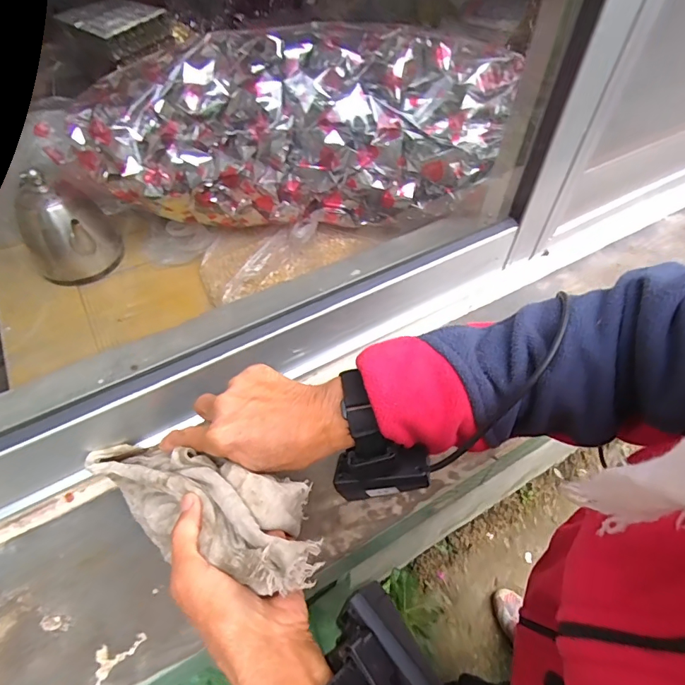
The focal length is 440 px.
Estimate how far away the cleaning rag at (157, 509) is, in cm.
32.4
